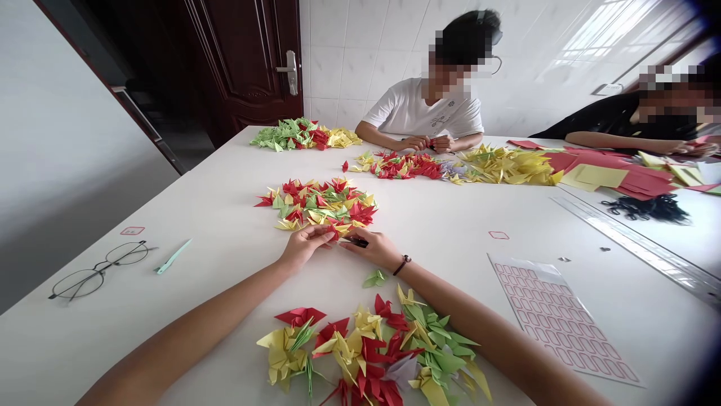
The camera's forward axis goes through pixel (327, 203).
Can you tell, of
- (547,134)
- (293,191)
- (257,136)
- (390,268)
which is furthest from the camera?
(547,134)

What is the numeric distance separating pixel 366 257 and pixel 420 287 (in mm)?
99

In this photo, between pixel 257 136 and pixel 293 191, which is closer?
pixel 293 191

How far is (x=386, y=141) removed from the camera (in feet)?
2.580

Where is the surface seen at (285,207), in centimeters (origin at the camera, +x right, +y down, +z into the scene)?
(-9.9, 1.3, 42.3)

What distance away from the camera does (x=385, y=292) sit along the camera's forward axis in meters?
0.299

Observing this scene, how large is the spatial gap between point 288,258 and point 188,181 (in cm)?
45.7

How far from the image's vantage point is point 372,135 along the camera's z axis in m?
0.825

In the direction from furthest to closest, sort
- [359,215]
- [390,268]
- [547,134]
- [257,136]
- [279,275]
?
[547,134], [257,136], [359,215], [390,268], [279,275]

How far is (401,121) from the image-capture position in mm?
897

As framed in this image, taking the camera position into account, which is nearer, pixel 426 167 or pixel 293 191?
pixel 293 191

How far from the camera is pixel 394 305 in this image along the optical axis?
0.277 metres

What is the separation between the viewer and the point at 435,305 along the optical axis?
27.1 centimetres

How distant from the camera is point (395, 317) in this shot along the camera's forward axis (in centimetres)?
25.6

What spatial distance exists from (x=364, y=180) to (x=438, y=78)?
0.634 meters

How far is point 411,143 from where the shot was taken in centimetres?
71.5

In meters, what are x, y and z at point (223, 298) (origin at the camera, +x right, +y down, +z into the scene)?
(-0.143, 0.172, 0.245)

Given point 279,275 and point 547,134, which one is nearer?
point 279,275

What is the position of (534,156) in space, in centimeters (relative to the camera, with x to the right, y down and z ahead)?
(71.2, -21.6, 61.0)

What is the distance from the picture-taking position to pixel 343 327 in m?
0.257

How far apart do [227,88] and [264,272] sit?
6.429ft

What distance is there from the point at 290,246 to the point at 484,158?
854 millimetres

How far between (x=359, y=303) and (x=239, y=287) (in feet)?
0.621
